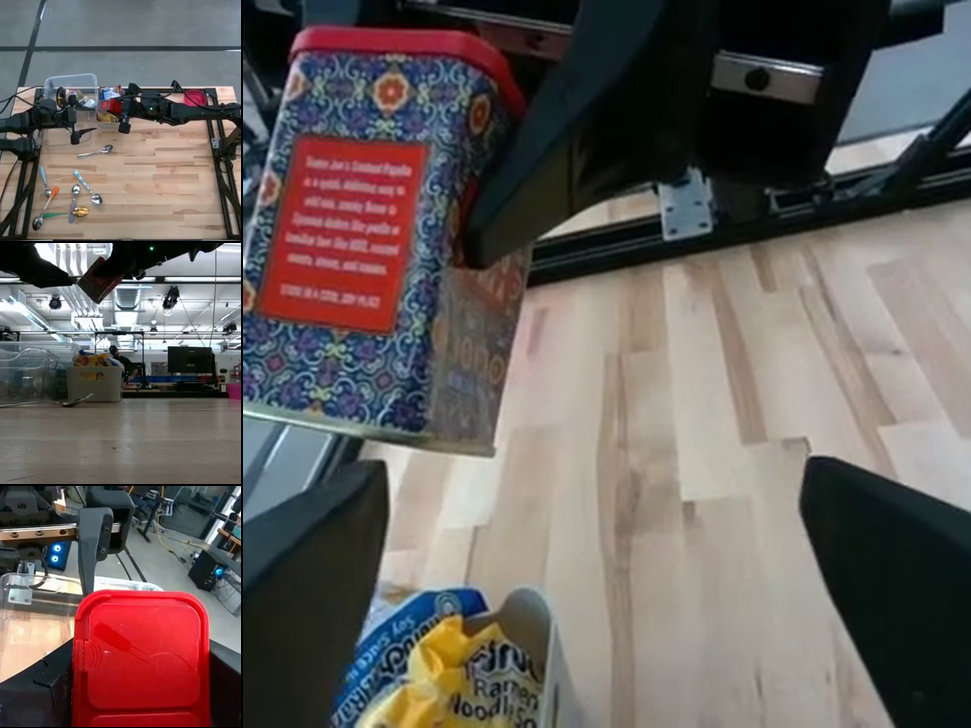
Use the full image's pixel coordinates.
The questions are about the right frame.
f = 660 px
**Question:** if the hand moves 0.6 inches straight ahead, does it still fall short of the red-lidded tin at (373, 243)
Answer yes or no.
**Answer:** yes

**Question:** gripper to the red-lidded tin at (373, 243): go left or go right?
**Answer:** left

